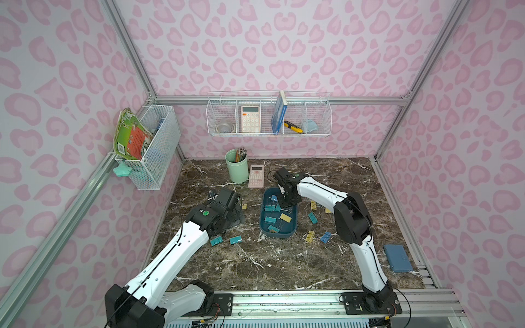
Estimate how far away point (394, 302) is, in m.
0.746
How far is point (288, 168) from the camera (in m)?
1.186
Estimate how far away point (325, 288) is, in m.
0.786
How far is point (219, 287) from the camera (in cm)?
79.2
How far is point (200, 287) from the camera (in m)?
0.652
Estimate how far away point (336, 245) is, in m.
0.892
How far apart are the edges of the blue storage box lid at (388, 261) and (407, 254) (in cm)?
9.3
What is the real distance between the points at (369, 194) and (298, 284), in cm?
58.8
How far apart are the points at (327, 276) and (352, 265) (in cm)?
11.8
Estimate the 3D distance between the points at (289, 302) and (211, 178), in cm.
71.9
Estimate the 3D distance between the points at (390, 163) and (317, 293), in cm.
82.1
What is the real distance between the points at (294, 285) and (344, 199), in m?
0.425
